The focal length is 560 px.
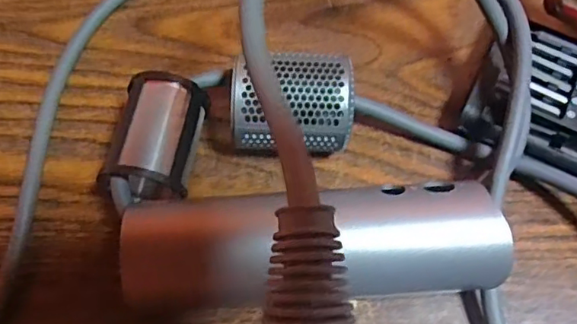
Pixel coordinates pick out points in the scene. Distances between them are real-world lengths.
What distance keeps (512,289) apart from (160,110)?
0.489 feet

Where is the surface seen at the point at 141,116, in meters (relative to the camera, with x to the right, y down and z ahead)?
(-0.054, -0.017, 0.205)

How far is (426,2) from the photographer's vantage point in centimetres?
26.6

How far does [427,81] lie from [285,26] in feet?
0.228

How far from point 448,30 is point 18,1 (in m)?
0.200

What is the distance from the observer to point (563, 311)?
8.28 inches

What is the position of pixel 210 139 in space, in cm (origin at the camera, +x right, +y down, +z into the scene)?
(-3.3, -0.9, 23.4)

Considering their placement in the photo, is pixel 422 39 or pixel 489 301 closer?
pixel 489 301

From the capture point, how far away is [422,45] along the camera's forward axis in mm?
256

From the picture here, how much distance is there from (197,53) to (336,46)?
6.3 centimetres

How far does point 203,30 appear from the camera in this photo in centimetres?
25.7

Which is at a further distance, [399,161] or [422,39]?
[422,39]

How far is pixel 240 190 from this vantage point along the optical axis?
0.227 m

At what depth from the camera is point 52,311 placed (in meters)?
0.204

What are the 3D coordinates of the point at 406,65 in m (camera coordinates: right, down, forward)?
(0.053, -0.043, 0.252)

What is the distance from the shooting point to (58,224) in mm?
218

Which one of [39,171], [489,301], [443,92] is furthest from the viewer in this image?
[443,92]

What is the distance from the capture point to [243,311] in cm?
20.8

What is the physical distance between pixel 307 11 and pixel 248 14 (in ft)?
0.403

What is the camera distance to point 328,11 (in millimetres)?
263

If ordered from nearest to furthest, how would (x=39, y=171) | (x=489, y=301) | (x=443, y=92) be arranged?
(x=489, y=301), (x=39, y=171), (x=443, y=92)

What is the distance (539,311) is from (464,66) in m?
0.108
